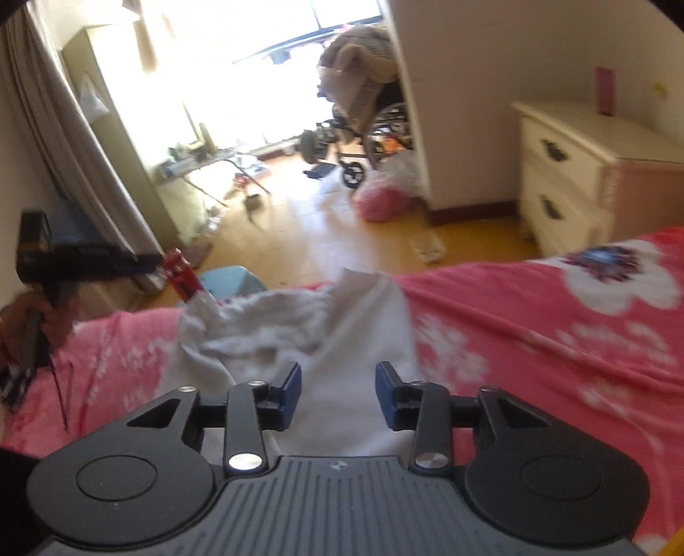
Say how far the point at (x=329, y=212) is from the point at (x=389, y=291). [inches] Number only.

55.1

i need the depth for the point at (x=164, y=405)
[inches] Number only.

3.1

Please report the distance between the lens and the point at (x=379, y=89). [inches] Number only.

49.4

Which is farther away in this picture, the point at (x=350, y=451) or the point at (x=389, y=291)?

point at (x=389, y=291)

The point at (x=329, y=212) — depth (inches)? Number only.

67.8

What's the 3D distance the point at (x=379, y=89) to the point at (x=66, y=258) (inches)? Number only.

56.6

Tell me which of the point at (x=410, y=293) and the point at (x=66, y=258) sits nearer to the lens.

point at (x=66, y=258)

